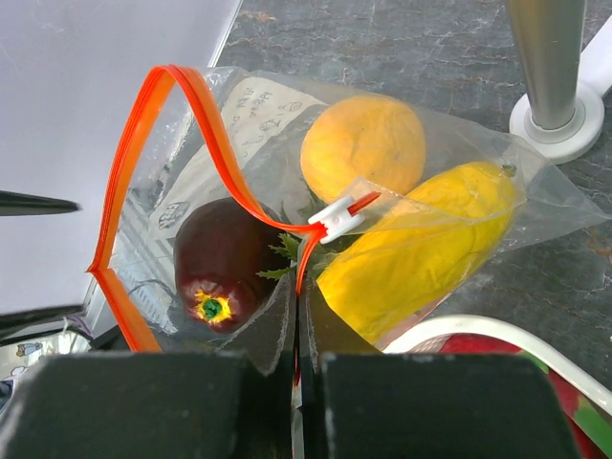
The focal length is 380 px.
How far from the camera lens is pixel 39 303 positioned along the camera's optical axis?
2.173 ft

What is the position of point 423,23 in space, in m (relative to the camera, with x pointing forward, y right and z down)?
(0.345, 0.111, -0.193)

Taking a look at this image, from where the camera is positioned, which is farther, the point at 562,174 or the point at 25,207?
the point at 562,174

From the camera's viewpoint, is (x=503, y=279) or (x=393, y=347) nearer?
(x=393, y=347)

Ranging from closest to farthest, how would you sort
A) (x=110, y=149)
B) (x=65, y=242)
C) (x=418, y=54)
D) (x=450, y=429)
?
(x=450, y=429), (x=418, y=54), (x=110, y=149), (x=65, y=242)

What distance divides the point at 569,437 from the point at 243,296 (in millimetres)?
182

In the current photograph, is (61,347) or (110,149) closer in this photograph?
(110,149)

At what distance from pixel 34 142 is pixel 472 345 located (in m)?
0.571

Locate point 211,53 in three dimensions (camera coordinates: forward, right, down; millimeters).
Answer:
(520, -129, -248)

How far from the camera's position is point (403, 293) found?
7.22 inches

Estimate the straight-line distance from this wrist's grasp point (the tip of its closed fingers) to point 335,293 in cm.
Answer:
3.5

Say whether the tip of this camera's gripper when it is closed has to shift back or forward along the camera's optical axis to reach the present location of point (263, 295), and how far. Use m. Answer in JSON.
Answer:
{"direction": "forward", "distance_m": 0.058}

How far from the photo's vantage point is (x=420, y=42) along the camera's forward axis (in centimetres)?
34.7

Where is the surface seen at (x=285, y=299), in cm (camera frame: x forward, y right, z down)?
(11.2, -0.6, 2.1)

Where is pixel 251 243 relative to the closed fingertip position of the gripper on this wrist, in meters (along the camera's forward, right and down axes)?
(0.064, -0.028, -0.013)

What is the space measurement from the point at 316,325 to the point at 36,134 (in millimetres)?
559

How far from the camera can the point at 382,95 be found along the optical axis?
36.8 cm

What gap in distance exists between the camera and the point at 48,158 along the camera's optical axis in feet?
1.707

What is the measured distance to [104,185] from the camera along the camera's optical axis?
1.985 feet

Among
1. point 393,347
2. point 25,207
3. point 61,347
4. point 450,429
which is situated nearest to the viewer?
point 450,429

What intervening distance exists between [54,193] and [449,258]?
1.934 feet

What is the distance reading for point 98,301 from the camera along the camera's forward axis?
0.693 meters

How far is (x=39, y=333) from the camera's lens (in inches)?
26.93

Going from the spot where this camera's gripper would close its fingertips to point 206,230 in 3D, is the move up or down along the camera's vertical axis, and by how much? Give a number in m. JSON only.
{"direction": "up", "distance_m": 0.020}

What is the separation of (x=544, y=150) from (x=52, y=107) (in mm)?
557

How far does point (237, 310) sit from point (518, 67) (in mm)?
291

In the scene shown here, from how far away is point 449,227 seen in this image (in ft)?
0.608
